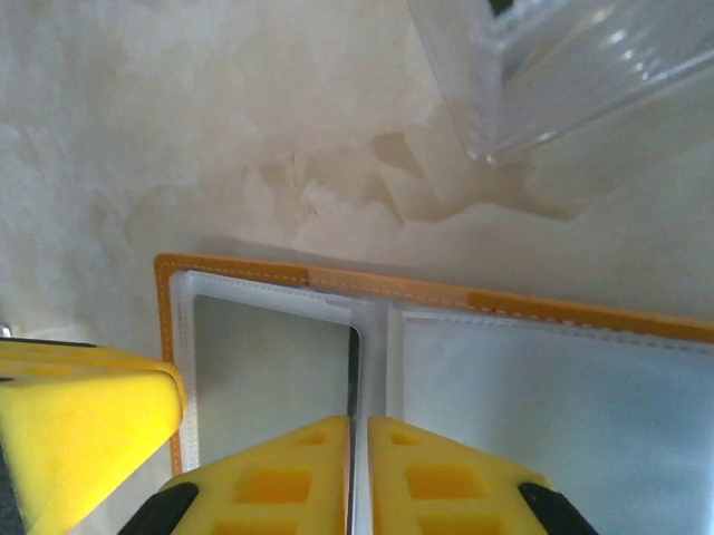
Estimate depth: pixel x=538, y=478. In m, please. 0.065 m
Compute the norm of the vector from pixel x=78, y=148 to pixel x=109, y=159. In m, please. 0.024 m
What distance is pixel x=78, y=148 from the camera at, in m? 0.175 m
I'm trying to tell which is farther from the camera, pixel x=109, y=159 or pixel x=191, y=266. pixel x=109, y=159
